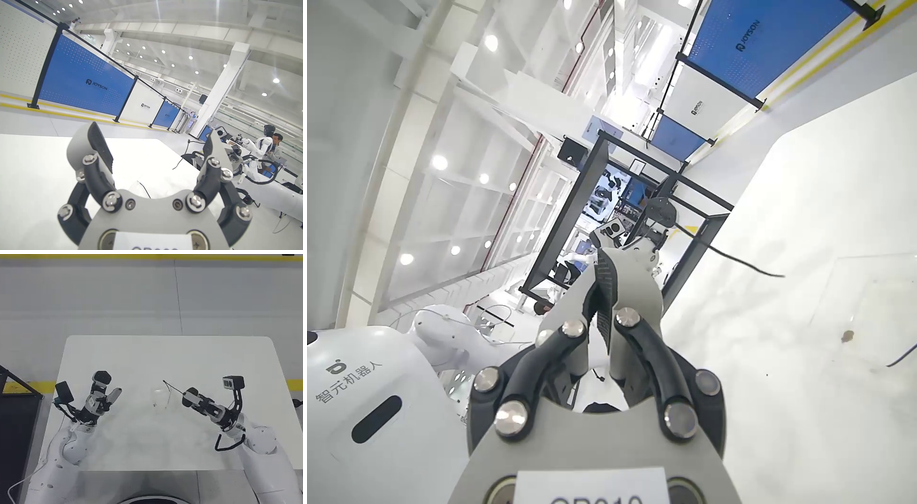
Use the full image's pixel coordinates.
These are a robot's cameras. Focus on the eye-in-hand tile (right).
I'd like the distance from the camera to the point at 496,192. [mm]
4579 mm.

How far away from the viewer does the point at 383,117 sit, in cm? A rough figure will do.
235 cm.

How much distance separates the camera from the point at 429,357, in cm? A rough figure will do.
48 cm.

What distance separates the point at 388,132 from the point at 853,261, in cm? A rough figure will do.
364 cm.

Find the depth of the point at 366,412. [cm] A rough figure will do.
26 cm.

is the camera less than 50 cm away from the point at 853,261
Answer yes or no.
Yes.

